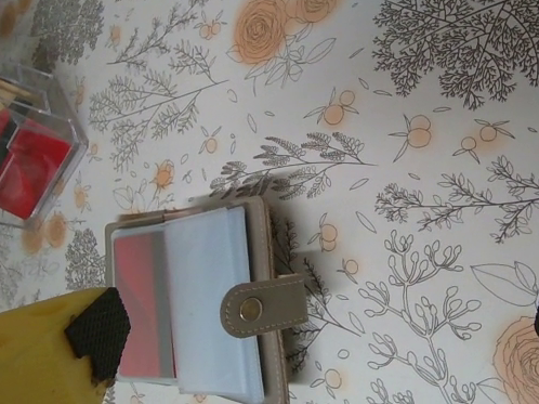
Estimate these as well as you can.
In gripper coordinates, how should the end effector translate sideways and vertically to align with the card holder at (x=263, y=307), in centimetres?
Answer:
You'd move 2.9 centimetres to the left and 6.9 centimetres down.
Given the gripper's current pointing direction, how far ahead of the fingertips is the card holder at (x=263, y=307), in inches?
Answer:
2.6 inches or so.
